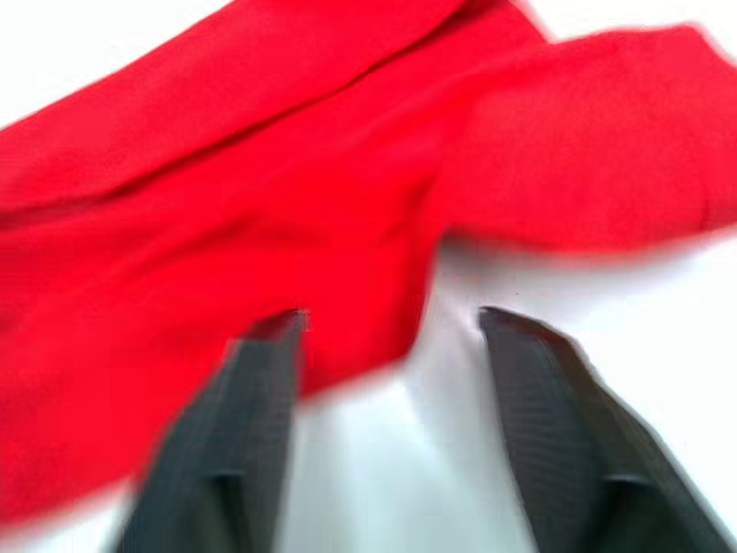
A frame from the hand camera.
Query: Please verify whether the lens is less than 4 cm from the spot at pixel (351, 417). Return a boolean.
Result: false
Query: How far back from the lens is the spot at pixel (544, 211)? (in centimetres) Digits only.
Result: 9.9
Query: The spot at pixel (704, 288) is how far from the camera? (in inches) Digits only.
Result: 4.2
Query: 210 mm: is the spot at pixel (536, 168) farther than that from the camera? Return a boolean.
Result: false
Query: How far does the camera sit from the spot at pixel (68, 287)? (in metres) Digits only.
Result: 0.131
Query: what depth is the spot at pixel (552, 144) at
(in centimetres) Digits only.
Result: 10.5
